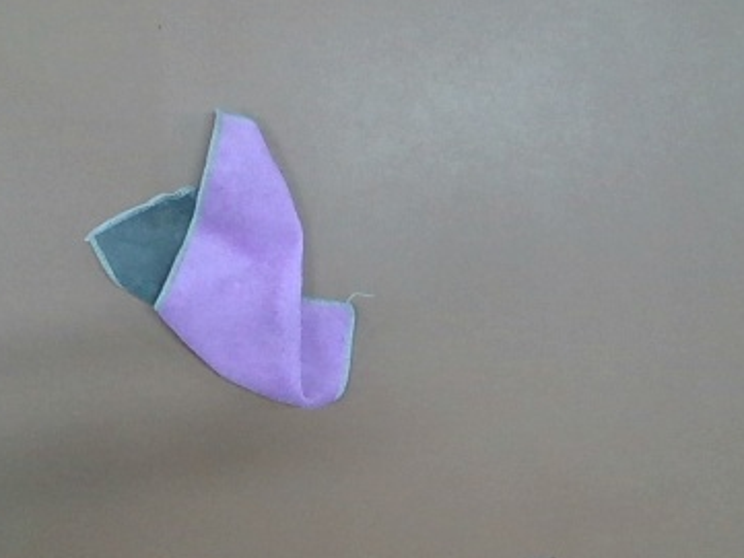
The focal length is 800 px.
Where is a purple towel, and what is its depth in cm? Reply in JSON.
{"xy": [215, 256], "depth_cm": 62.8}
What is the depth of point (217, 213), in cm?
62.5
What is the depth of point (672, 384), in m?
0.646
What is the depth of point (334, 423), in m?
0.648
